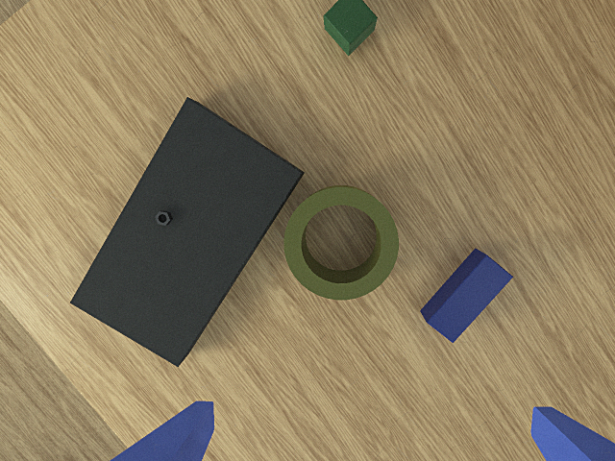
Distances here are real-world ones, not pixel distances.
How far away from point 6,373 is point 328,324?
53.93 inches

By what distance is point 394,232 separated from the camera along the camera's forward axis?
353 millimetres

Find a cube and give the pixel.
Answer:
(350, 23)

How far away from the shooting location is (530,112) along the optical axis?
0.370 meters

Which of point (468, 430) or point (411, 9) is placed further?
point (468, 430)

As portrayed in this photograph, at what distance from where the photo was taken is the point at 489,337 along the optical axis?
0.410m

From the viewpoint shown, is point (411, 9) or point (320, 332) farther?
point (320, 332)

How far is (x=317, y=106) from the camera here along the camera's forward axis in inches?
15.26

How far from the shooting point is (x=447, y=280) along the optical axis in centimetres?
40.1

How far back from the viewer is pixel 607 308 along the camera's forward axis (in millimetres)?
394

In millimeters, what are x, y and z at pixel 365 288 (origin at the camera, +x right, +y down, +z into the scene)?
(57, 56, 364)

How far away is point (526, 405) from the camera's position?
1.375 feet

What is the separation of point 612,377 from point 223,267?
449 millimetres

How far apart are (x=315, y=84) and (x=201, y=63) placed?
0.116 m

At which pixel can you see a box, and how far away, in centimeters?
(200,240), 38.9 centimeters

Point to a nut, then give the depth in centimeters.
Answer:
(159, 219), 38.5 centimeters

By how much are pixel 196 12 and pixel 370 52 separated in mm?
175

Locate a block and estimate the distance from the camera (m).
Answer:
(465, 295), 0.371 m

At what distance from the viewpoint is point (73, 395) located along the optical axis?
1298mm

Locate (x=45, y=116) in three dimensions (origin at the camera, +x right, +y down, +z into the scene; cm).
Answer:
(-26.7, -11.7, 41.3)
